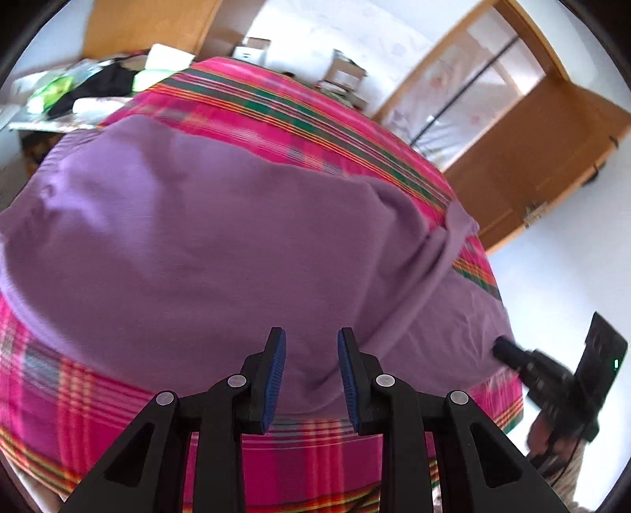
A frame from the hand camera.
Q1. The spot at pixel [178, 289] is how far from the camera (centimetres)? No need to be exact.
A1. Estimated at 13 cm.

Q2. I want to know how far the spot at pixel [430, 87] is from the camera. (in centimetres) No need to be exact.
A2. 122 cm.

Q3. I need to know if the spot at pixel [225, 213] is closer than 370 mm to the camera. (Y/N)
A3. Y

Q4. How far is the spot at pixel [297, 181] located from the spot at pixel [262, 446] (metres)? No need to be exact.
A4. 0.19 m or so.

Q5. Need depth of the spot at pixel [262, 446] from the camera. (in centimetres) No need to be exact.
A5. Close to 11 cm.

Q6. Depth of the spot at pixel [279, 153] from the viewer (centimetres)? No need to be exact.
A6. That's 26 cm.

